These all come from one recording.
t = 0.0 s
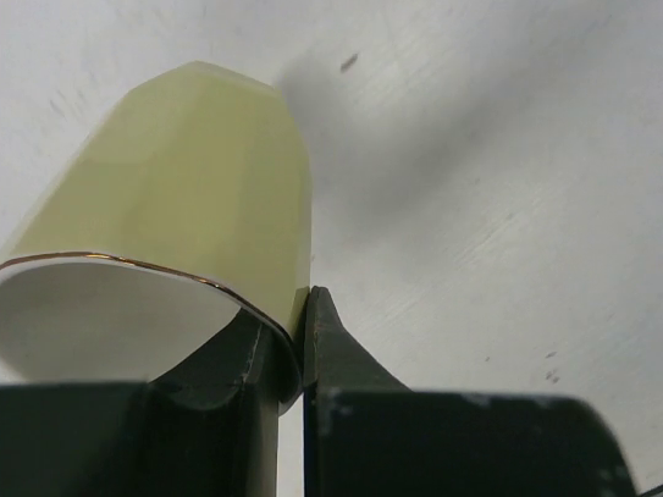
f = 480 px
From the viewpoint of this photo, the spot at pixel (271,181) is 12.9cm away.
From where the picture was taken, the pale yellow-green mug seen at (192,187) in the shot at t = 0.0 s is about 11.2cm away.
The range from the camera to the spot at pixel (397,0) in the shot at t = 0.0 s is 27.3cm.
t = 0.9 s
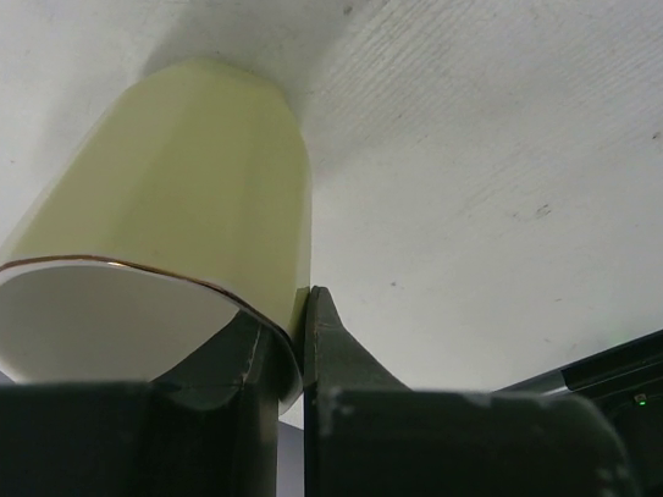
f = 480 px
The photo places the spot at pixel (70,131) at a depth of 20.1cm.
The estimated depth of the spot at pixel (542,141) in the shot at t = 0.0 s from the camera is 28.4cm.
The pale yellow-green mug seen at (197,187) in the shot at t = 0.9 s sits 11.4cm from the camera.
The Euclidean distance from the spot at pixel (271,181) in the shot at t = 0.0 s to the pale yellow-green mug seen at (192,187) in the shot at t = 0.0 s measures 2.4cm.
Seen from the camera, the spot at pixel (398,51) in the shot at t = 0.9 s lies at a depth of 17.2cm.
